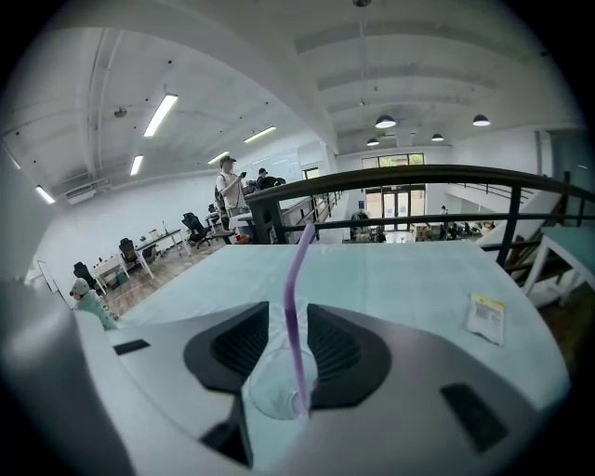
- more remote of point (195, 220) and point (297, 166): point (297, 166)
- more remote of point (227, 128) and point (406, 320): point (227, 128)
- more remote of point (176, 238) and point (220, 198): point (176, 238)
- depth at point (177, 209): 4.6 meters
